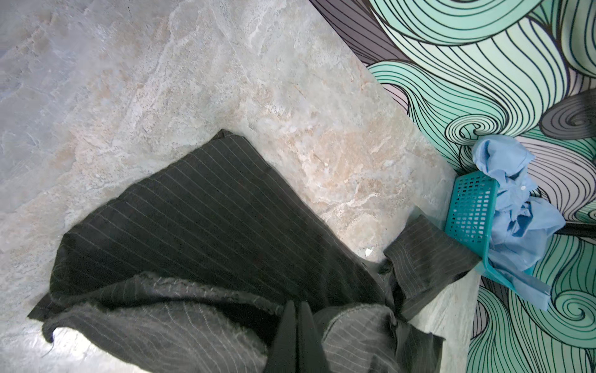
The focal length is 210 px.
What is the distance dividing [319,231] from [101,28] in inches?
13.99

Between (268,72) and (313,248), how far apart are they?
0.875 feet

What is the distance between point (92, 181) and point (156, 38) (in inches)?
6.51

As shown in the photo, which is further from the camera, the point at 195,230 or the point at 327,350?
the point at 327,350

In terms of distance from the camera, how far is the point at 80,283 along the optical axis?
0.204 meters

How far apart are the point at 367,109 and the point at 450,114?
21.5cm

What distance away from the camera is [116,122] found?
0.736 feet

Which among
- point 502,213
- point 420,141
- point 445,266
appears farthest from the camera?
point 502,213

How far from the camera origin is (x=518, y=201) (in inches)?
21.29

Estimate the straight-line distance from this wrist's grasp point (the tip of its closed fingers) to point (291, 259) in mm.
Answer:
240

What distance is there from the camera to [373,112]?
43.2 cm

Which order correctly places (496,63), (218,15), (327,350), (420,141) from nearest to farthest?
(218,15) < (327,350) < (496,63) < (420,141)

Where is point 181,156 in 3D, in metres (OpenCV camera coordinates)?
(-0.138, -0.040, 0.256)

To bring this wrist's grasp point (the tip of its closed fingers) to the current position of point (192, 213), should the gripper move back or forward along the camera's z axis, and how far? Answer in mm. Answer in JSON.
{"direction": "forward", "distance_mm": 165}

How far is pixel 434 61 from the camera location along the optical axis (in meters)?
0.390

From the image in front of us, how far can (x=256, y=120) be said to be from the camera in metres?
0.304

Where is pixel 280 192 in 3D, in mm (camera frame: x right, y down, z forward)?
(-21, 2, 319)

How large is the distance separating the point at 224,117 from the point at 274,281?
0.758ft

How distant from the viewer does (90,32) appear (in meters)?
0.214

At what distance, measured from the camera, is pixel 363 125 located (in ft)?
1.369

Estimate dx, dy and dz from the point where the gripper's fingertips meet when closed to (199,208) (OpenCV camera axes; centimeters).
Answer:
(-11.8, -3.0, 16.9)

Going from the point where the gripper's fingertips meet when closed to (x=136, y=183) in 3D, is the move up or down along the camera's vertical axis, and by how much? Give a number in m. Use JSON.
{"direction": "up", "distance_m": 0.059}

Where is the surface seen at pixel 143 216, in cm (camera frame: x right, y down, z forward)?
(-16.9, 2.7, 23.3)

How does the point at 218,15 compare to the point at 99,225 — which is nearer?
the point at 99,225

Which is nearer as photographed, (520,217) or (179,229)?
(179,229)

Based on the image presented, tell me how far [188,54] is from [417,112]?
0.493m

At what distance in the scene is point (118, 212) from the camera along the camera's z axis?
0.223 metres
